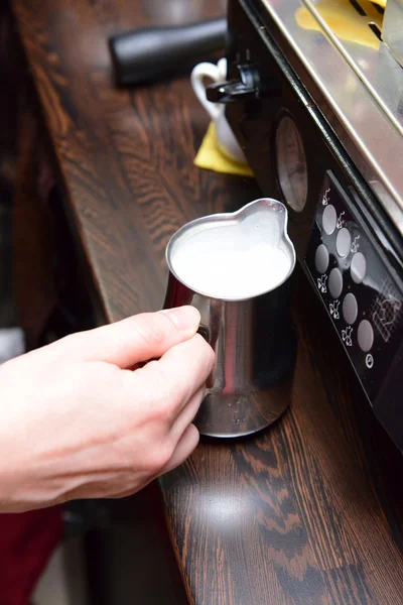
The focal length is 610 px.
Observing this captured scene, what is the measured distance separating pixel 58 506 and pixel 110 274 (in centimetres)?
52

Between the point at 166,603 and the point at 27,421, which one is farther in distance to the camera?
the point at 166,603

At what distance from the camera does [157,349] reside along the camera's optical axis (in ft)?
1.50

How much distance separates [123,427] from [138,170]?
49 centimetres

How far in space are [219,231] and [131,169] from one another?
1.17ft

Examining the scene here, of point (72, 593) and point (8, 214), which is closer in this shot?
point (72, 593)

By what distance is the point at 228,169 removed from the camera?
82 cm

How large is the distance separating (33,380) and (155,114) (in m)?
0.60

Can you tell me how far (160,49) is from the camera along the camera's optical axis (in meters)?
0.93

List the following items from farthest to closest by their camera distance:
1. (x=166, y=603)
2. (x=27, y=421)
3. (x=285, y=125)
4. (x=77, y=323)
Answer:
(x=77, y=323) → (x=166, y=603) → (x=285, y=125) → (x=27, y=421)

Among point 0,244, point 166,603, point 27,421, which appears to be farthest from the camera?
point 0,244

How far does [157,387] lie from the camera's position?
43 cm

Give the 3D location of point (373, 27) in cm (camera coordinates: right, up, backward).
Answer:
(16, 25, -56)

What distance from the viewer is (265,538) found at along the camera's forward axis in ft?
1.65

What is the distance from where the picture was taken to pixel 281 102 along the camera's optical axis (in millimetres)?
583

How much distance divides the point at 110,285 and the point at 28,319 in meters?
0.42

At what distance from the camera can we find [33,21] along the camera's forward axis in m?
1.06

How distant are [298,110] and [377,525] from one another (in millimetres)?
366

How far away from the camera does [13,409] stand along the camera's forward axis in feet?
1.36

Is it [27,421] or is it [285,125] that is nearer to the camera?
[27,421]

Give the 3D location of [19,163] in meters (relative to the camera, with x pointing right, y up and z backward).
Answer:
(-0.38, 0.29, -1.28)

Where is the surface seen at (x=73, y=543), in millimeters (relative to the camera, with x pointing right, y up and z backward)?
(-259, -487, -1229)

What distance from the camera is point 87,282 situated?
783mm
